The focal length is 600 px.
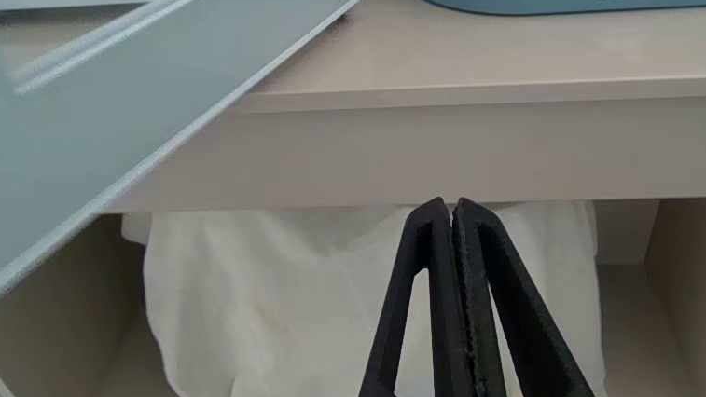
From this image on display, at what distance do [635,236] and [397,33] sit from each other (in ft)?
1.959

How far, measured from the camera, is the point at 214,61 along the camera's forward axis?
338 millimetres

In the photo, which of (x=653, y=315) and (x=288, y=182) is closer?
(x=288, y=182)

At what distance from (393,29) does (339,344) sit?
36.0cm

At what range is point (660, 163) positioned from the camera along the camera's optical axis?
1.424 feet

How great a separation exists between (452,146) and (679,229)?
1.698 ft

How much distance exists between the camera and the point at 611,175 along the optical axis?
44.5 centimetres

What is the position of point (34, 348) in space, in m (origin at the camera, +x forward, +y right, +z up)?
(0.725, -0.371, -0.176)

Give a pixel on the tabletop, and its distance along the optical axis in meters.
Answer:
[596, 63], 0.414 meters

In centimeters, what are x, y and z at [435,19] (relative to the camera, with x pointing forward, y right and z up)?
(50.8, 6.8, 14.7)

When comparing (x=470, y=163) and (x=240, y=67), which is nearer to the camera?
(x=240, y=67)

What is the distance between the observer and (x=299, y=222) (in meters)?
0.632

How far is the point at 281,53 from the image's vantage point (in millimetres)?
411

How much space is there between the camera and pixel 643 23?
465 mm

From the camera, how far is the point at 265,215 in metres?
0.627

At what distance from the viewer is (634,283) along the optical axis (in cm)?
87.9

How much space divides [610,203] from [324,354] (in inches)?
18.82

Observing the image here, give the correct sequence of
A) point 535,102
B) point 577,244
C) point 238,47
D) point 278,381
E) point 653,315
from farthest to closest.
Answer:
point 653,315
point 278,381
point 577,244
point 535,102
point 238,47
